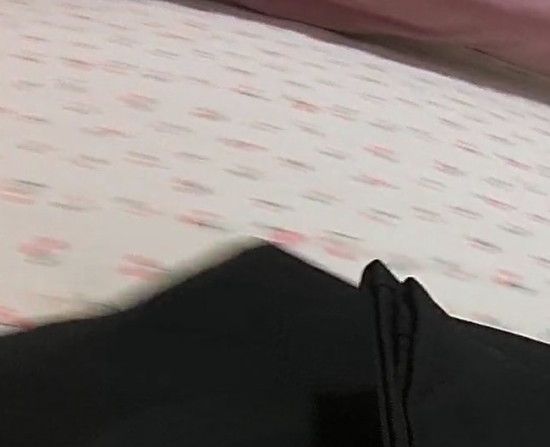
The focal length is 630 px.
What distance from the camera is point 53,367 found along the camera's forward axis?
0.559 ft

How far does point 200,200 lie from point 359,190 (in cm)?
8.5

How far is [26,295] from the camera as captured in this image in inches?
8.73

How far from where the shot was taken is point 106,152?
1.010 feet

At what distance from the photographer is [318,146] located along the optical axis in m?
0.36

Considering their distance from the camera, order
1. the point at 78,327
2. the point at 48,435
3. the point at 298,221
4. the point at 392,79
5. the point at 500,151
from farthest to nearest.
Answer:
the point at 392,79, the point at 500,151, the point at 298,221, the point at 78,327, the point at 48,435

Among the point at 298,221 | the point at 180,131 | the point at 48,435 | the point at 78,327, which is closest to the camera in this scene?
the point at 48,435

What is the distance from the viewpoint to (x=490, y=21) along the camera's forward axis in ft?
1.65

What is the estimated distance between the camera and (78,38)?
41.3 cm

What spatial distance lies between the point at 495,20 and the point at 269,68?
21.2cm

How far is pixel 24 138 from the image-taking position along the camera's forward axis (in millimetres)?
306

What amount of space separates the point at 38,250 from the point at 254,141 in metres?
0.14

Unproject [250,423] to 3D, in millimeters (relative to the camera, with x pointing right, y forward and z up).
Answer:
(-8, 168, -54)

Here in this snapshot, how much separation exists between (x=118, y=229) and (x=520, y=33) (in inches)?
16.03

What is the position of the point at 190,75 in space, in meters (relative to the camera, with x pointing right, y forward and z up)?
(-0.056, 0.395, 0.095)

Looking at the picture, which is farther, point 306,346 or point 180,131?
point 180,131

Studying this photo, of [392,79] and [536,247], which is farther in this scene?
[392,79]

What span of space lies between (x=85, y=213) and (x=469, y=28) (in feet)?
1.25

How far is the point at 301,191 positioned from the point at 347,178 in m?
0.03

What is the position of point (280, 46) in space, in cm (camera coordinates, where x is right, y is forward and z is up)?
(0.0, 47.1, 13.6)

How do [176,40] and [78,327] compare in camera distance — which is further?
[176,40]

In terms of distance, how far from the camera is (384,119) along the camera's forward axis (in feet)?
1.34

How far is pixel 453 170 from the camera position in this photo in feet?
1.22
